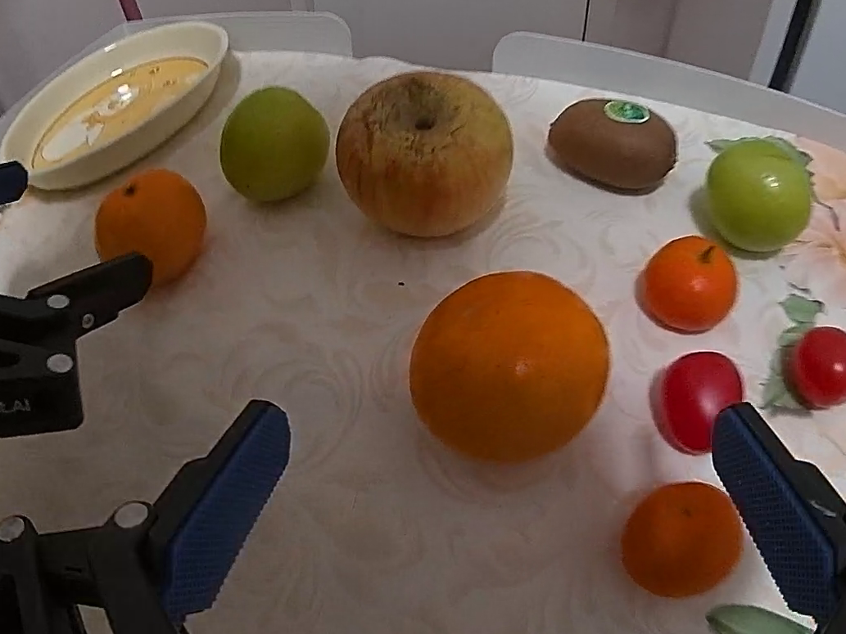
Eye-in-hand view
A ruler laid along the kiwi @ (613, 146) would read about 64 mm.
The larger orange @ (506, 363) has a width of 56 mm.
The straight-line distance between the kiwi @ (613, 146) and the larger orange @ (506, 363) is 138 mm.
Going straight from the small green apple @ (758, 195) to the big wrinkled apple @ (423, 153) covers 141 mm.
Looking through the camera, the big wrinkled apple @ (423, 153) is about 177 mm away.
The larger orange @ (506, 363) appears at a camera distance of 125 mm.
